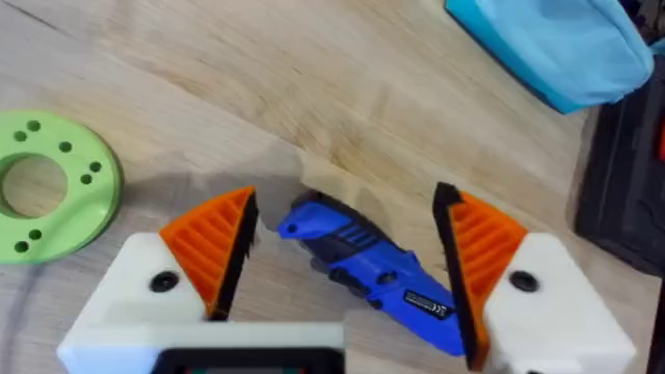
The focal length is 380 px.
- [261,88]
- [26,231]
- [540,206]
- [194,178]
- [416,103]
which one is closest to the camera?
[26,231]

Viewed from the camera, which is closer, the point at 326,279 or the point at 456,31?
the point at 326,279

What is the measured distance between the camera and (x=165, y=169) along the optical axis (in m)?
0.264

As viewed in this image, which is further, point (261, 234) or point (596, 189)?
point (596, 189)

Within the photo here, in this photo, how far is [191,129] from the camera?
0.272 m

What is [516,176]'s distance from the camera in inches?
16.14

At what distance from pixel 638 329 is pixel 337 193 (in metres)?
0.464

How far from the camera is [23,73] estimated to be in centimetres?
23.2

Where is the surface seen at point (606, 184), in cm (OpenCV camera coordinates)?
(30.1, 0.3, 42.4)

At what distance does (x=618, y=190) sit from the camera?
1.345 feet

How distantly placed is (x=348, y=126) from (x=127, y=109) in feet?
0.547

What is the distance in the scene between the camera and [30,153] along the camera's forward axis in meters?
0.217

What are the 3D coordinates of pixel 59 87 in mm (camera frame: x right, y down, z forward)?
(-175, -59, 240)

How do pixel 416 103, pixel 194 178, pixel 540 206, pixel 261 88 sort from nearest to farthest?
pixel 194 178
pixel 261 88
pixel 416 103
pixel 540 206

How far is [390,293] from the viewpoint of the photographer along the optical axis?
28.8 centimetres

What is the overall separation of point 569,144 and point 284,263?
14.49 inches

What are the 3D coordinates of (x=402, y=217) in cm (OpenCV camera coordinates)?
(6.0, 3.3, 34.5)

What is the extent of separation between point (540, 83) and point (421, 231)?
0.688ft

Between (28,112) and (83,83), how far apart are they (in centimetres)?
3.9

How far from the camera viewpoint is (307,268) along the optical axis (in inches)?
12.00

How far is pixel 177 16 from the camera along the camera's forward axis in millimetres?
271

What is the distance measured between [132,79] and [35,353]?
18.1 cm

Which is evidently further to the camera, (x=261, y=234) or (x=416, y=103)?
(x=416, y=103)
